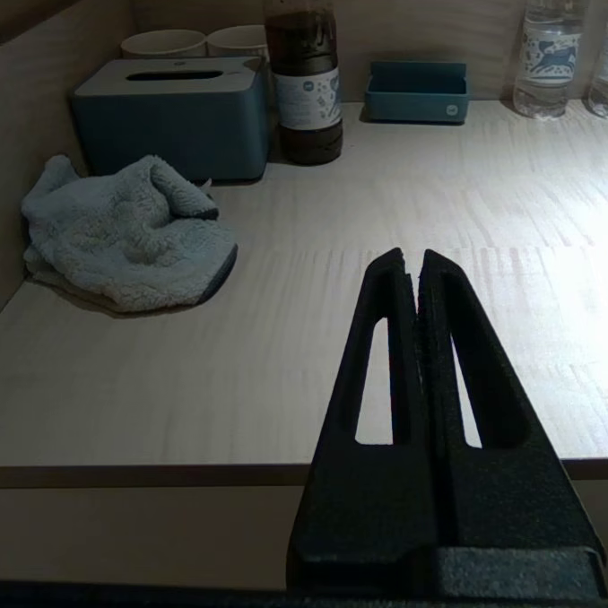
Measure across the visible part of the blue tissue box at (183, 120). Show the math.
Physical size ≈ 16.6 cm
Edges: (75, 123), (266, 118)
Size in pixels = √((266 - 75)² + (123 - 118)²) = 191 px
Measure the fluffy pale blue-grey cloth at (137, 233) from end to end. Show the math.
Physical size ≈ 14.7 cm
Edges: (28, 233), (232, 234)
Size in pixels = √((232 - 28)² + (234 - 233)²) = 204 px
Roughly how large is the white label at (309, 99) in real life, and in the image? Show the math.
Physical size ≈ 5.8 cm
Edges: (277, 102), (339, 98)
Size in pixels = √((339 - 277)² + (102 - 98)²) = 62 px
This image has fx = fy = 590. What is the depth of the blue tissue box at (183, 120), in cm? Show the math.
Distance = focal length · physical size / size in pixels = 590 · 16.6 / 191 = 51.3 cm
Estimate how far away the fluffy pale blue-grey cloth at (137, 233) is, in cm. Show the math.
Distance = focal length · physical size / size in pixels = 590 · 14.7 / 204 = 42.5 cm
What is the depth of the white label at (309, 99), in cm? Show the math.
Distance = focal length · physical size / size in pixels = 590 · 5.8 / 62 = 55.2 cm
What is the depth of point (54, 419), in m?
0.34
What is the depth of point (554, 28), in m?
0.61
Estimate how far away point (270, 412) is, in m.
0.34
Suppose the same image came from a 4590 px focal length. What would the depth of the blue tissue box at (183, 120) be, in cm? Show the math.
Distance = focal length · physical size / size in pixels = 4590 · 16.6 / 191 = 398.9 cm
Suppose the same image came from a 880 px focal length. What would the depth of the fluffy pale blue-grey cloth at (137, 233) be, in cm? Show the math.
Distance = focal length · physical size / size in pixels = 880 · 14.7 / 204 = 63.4 cm
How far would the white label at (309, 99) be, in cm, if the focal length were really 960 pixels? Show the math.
Distance = focal length · physical size / size in pixels = 960 · 5.8 / 62 = 89.8 cm
